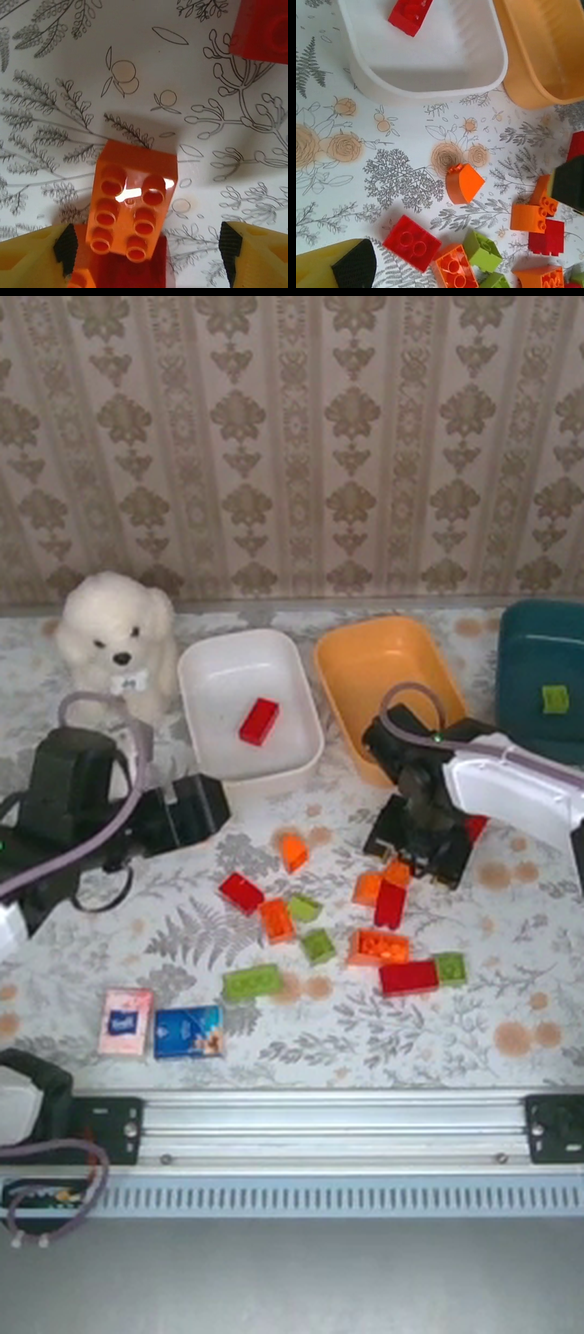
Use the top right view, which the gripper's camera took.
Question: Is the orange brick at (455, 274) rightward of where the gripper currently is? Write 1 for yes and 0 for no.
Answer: 0

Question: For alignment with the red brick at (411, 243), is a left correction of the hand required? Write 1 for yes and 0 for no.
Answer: 1

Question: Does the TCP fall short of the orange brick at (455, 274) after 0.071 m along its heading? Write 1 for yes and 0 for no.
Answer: 1

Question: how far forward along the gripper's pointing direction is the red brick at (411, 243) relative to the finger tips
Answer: 113 mm

